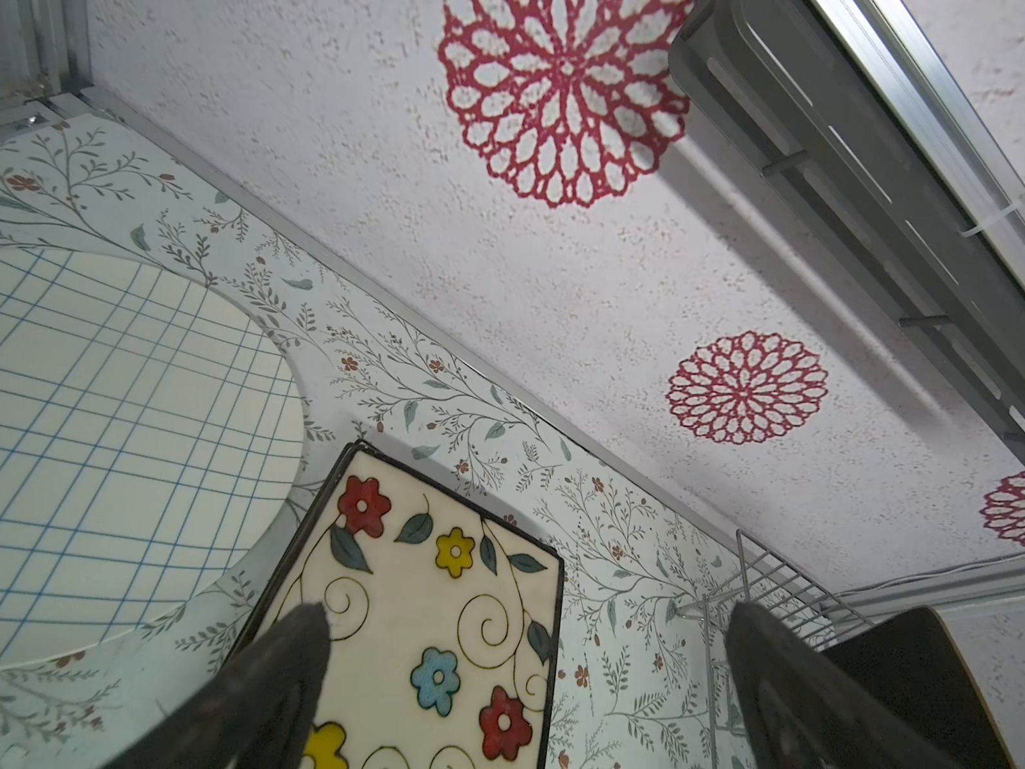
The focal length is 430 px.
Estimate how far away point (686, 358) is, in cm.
49.9
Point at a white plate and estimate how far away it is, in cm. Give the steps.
Pixel: (127, 423)
Edges: (126, 260), (126, 631)
Size in pixels = 631 - 260 = 371 px
Real size ≈ 25.1 cm
Depth = focal length * real size / size in pixels = 430 * 25.1 / 371 = 29.1 cm
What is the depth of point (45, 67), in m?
0.39
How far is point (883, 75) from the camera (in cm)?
27.9
